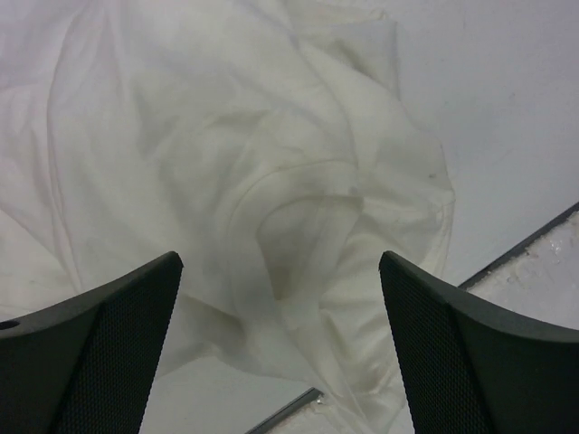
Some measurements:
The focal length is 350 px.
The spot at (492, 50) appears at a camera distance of 25.2 centimeters.
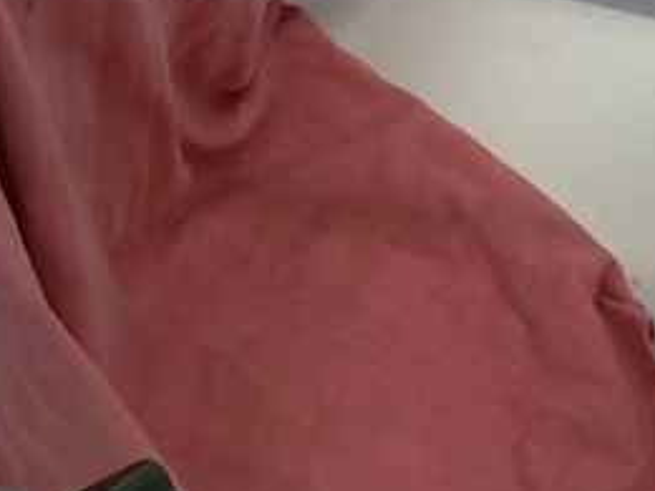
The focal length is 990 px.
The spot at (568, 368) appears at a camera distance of 46.2 centimeters.
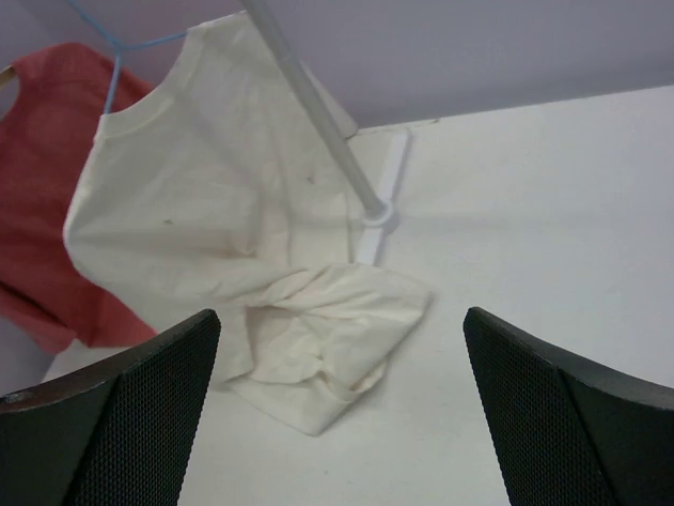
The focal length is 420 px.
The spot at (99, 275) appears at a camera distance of 44.8 centimeters.
